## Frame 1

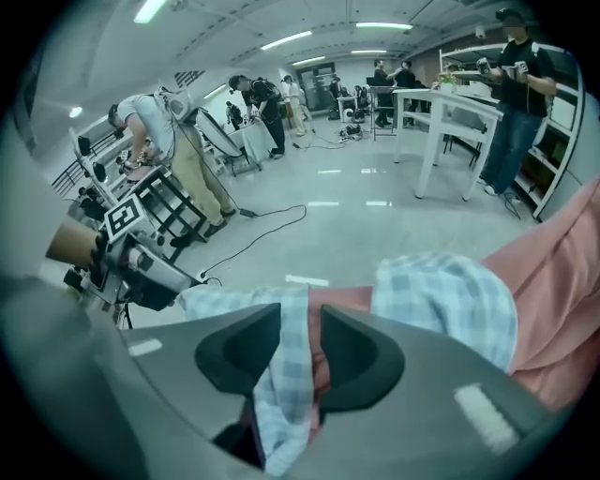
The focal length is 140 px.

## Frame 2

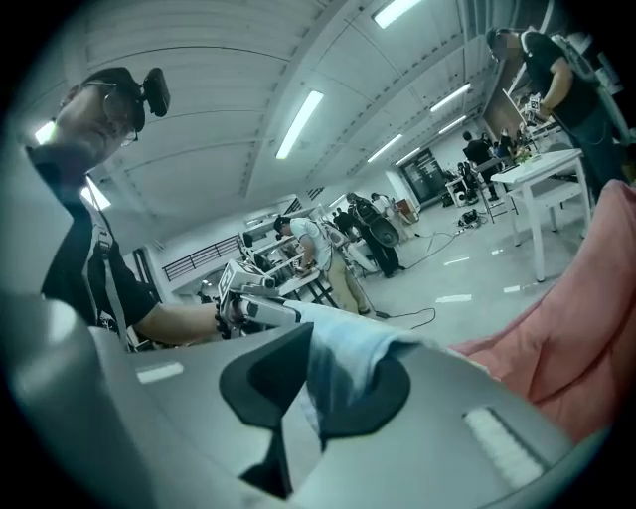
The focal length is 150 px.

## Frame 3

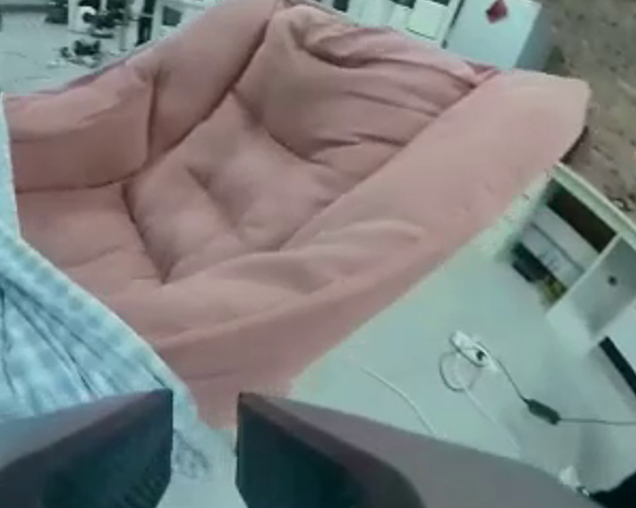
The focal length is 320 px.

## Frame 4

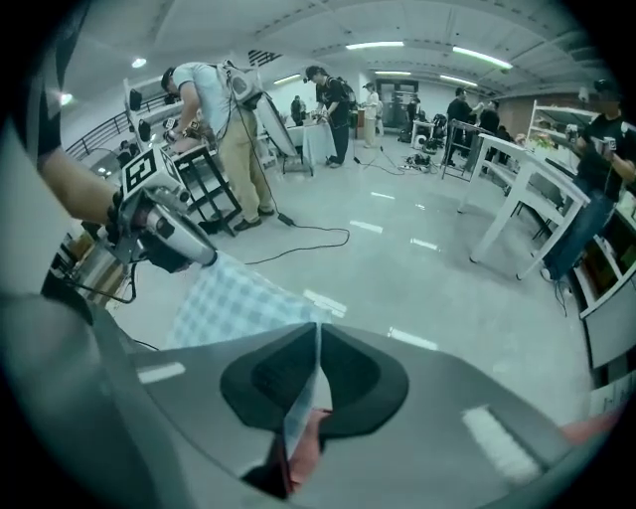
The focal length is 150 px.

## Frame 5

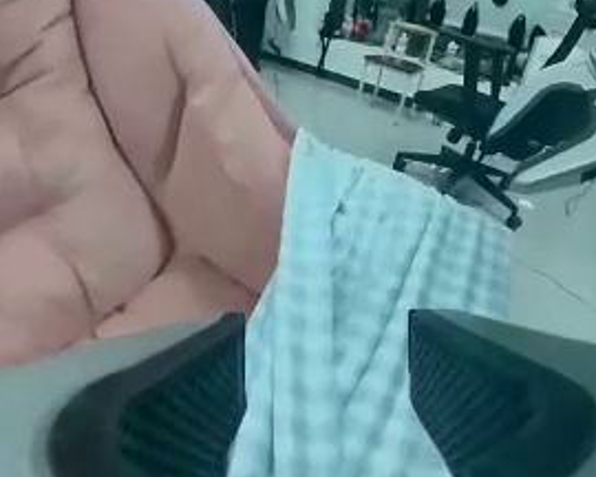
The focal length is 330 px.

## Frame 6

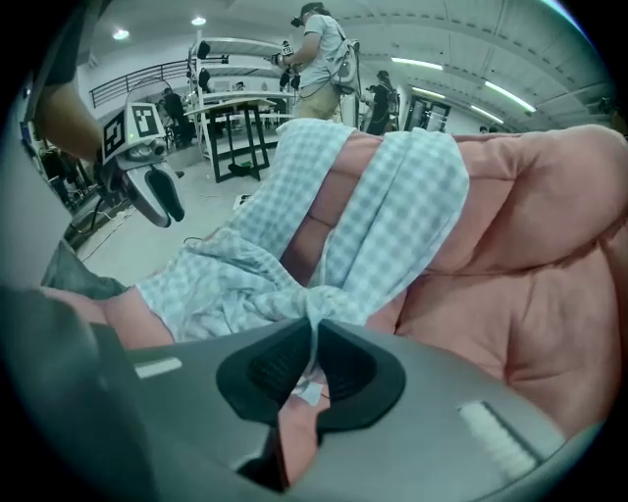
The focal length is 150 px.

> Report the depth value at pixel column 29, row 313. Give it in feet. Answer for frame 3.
0.5ft
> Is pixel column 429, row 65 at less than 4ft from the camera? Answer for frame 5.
no
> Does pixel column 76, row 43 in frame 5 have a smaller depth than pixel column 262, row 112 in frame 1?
yes
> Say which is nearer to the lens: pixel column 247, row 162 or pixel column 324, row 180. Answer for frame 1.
pixel column 324, row 180
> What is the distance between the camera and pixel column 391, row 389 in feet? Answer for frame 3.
3.3ft
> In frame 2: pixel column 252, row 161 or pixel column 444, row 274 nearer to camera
pixel column 444, row 274
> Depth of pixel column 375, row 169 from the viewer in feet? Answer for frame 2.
14.0ft
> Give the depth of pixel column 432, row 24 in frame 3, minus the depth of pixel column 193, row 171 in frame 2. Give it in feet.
1.4ft
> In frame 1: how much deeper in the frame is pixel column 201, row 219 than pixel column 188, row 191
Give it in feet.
1.6ft
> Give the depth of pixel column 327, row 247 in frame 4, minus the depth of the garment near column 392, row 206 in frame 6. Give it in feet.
2.8ft
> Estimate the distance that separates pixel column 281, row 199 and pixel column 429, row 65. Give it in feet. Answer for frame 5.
7.6ft
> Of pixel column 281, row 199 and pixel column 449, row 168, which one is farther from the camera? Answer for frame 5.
pixel column 449, row 168
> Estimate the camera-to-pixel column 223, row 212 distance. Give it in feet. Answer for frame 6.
3.3ft
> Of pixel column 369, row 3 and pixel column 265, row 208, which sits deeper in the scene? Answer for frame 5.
pixel column 369, row 3
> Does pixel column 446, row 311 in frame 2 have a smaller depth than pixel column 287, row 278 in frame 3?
no
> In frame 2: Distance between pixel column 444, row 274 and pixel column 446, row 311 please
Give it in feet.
2.0ft
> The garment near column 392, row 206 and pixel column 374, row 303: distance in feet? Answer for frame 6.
0.4ft
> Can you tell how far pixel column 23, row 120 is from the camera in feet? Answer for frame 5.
1.0ft
